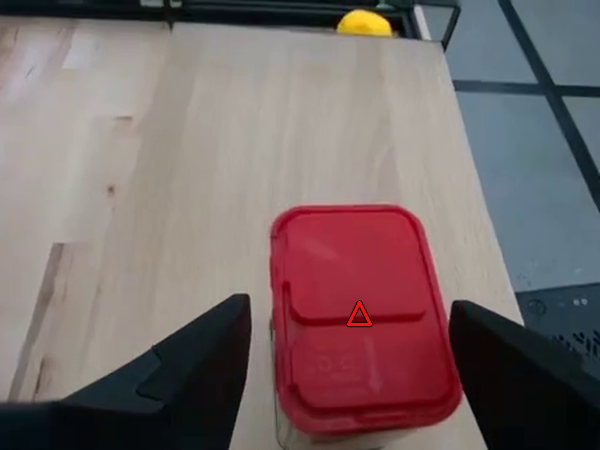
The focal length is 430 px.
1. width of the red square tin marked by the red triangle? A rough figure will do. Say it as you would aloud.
Five centimetres.
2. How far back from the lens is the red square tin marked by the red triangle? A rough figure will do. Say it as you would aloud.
Eleven centimetres.
